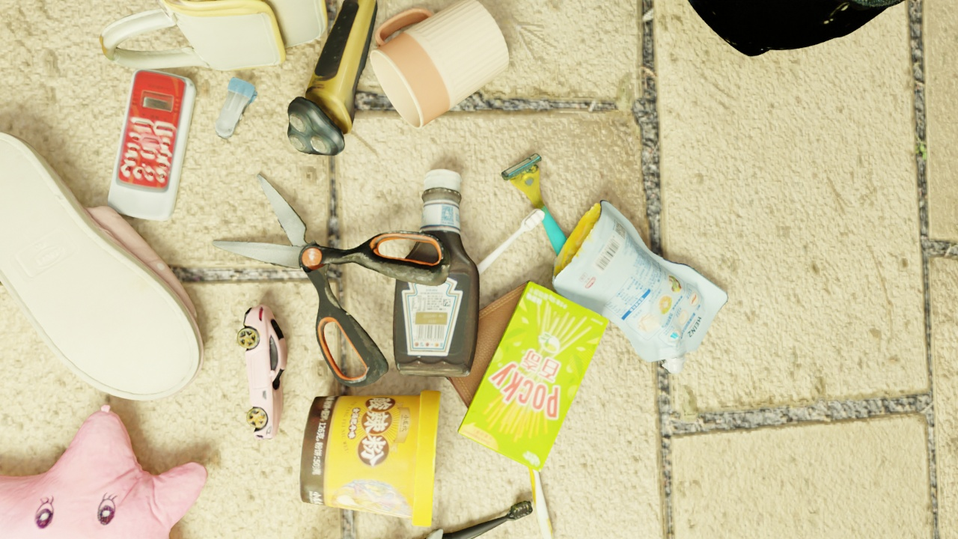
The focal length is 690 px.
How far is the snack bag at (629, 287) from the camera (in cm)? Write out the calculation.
Edge pixels: (569, 237), (702, 341)
Real size across the line of sight ≈ 17.1 cm
Size in the image = √((702 − 569)² + (341 − 237)²) = 169 px
Distance from the camera = focal length × real size / size in the image = 690 × 17.1 / 169 = 69.8 cm
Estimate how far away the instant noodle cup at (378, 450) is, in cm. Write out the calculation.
Edge pixels: (301, 458), (435, 458)
Real size across the line of sight ≈ 12.0 cm
Size in the image = 435 − 301 = 134 px
Distance from the camera = focal length × real size / size in the image = 690 × 12.0 / 134 = 61.8 cm
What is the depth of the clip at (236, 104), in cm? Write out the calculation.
Edge pixels: (246, 81), (222, 138)
Real size across the line of sight ≈ 5.8 cm
Size in the image = √((246 − 222)² + (138 − 81)²) = 62 px
Distance from the camera = focal length × real size / size in the image = 690 × 5.8 / 62 = 64.5 cm
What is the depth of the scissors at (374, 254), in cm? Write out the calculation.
Edge pixels: (213, 244), (382, 355)
Real size across the line of sight ≈ 18.3 cm
Size in the image = √((382 − 213)² + (355 − 244)²) = 202 px
Distance from the camera = focal length × real size / size in the image = 690 × 18.3 / 202 = 62.5 cm
